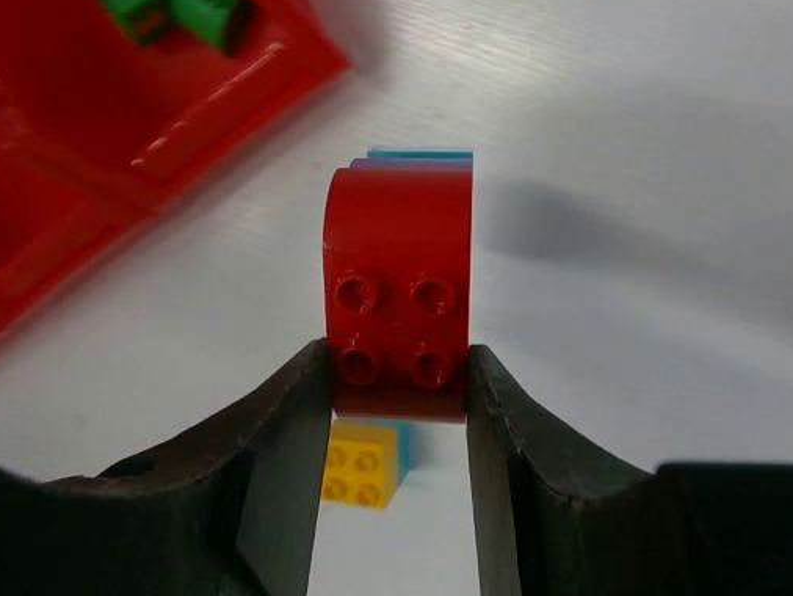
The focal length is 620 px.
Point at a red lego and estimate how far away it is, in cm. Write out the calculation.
Position in the image: (397, 236)
Edges: (392, 417), (398, 169)
Size in pixels = √((398 - 392)² + (417 - 169)²) = 248 px
Physical size ≈ 5.7 cm
Distance from the camera = focal length × physical size / size in pixels = 620 × 5.7 / 248 = 14.2 cm
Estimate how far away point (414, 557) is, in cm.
31.8
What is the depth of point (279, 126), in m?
0.29
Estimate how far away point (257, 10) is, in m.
0.28
